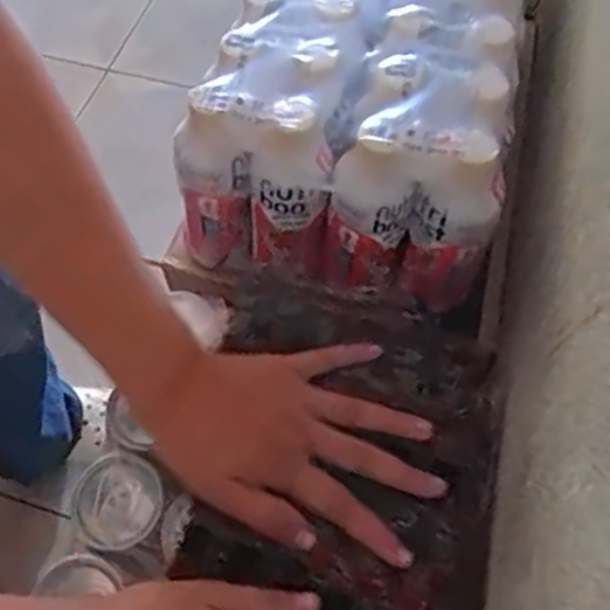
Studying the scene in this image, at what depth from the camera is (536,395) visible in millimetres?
392

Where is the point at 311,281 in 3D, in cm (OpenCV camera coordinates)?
(0.4, -2.1, 53.8)

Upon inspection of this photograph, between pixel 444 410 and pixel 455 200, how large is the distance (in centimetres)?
13.0

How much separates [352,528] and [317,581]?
0.034 metres

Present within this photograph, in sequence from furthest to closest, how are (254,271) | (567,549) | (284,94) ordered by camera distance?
1. (254,271)
2. (284,94)
3. (567,549)

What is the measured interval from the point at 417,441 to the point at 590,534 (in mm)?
165

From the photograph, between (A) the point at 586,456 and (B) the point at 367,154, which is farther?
(B) the point at 367,154

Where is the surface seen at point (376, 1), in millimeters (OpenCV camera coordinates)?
(54, -231, 509)

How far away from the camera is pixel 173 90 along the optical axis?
1442 millimetres

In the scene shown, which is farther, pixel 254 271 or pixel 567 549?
pixel 254 271

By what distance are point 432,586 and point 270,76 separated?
32.2 cm

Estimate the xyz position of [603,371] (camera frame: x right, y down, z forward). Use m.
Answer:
(0.122, 0.025, 0.299)

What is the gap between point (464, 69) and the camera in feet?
1.516

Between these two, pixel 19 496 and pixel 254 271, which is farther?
pixel 19 496

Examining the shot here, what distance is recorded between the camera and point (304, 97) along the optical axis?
1.450 ft

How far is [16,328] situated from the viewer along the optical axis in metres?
0.663

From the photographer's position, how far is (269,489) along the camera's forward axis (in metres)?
0.408

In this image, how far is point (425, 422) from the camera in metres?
0.440

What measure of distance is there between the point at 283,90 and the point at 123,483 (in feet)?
0.871

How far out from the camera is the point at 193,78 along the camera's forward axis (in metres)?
1.530

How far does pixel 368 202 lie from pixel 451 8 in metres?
0.177

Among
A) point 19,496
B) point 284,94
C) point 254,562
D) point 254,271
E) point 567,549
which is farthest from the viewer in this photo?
point 19,496

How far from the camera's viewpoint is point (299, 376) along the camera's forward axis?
1.461 feet
